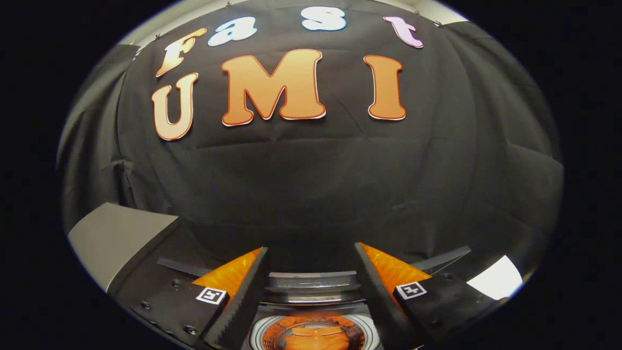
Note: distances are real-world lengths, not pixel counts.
how far is it the point at <399, 183> to the point at <432, 92>
Answer:
20 inches
how far is it the point at <320, 53> to the point at <317, 244>
Answer:
36 inches
how far is it the point at <423, 101> to the point at <230, 274>
Answer:
33 inches
Estimate the distance between the camera and the point at <443, 167>.
Answer:
25 inches
For this image, determine the depth of the point at <423, 101>.
Answer:
22 inches
How far from the camera would you say the point at <399, 183> is?
Answer:
26 inches
which one closer to camera, the point at <320, 53> or the point at <230, 274>?
Answer:
the point at <230, 274>
What is the distance between the camera and the point at <317, 244>?
Answer:
29 inches
